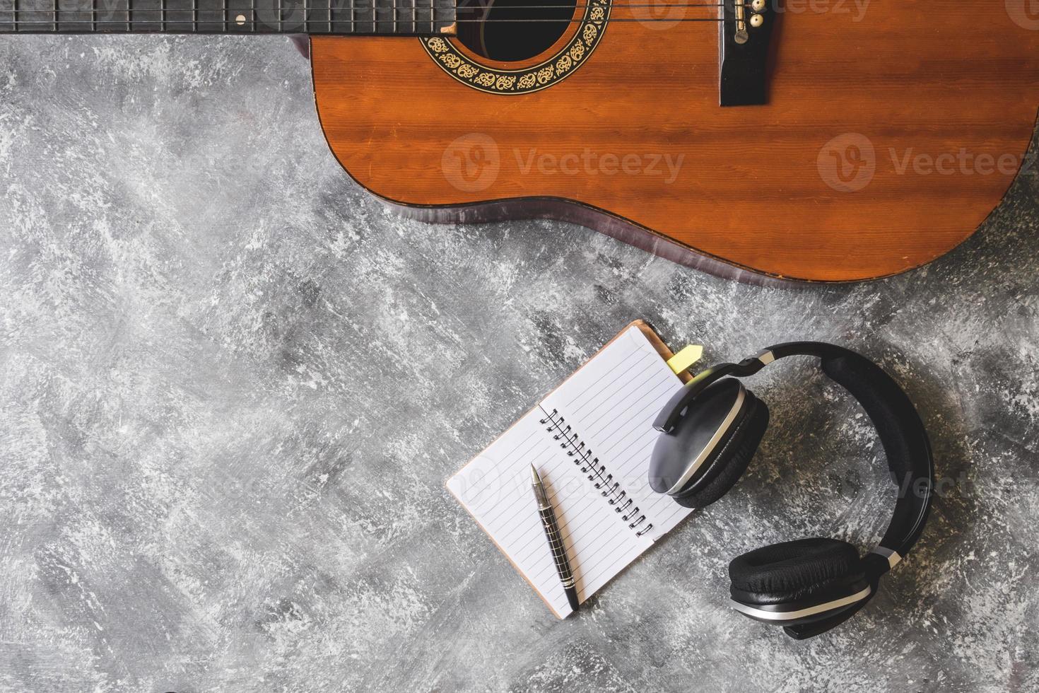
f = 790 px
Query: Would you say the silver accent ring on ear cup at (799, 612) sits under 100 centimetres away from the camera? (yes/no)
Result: yes
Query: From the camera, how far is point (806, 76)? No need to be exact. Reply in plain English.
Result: Point (806, 76) appears at a camera distance of 59 centimetres.
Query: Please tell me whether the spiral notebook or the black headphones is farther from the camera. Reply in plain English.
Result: Between the black headphones and the spiral notebook, the one that lies farther from the camera is the spiral notebook.
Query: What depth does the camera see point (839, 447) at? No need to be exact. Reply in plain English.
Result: The photo places point (839, 447) at a depth of 69 centimetres.
